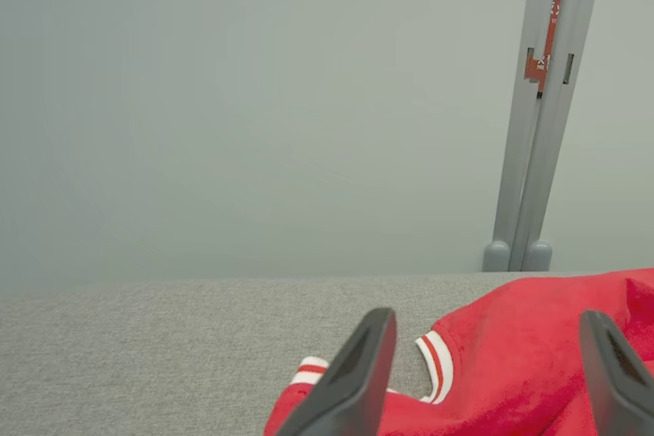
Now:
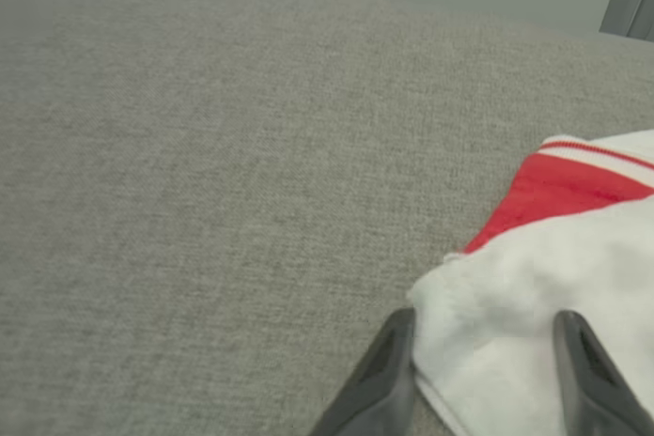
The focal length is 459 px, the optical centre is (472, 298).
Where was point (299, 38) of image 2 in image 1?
[288, 344]
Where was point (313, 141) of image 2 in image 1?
hidden
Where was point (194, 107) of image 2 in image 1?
[234, 418]
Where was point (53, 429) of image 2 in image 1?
out of view
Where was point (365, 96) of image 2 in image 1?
hidden
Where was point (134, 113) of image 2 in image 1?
[196, 431]
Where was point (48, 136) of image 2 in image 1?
out of view
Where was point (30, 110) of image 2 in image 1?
out of view
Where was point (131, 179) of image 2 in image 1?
out of view
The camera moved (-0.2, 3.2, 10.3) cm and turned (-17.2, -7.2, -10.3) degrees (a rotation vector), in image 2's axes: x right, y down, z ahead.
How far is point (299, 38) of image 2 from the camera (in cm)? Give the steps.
In image 1: (288, 344)
Lens distortion: small
Corrected for the turn = (288, 344) rotated by (17.2, 7.2, 10.3) degrees = (356, 178)
Shift in y = 178 - 38 = 140 px
Pixels from centre = 178 - 298 = -120 px
Depth = (focal length * move down - pixels from centre * move ahead) / shift = (459 * 3.2 - (-120) * 10.3) / 140 = (1468.8 - (-1236)) / 140 = 2704.8 / 140 = 19.3 cm
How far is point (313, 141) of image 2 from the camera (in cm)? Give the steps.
In image 1: hidden, so can't triangulate
Depth by eye: about 14.6 cm
